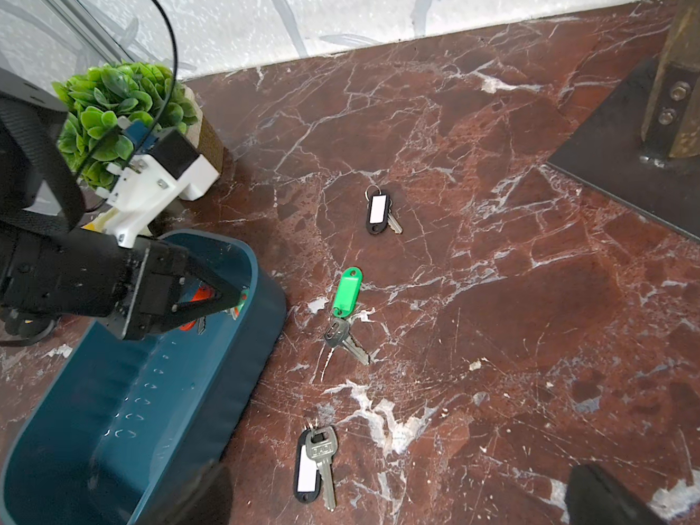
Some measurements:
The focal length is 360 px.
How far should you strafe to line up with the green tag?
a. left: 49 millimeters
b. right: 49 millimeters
a
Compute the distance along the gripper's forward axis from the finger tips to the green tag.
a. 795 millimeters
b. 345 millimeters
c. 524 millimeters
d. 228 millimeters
d
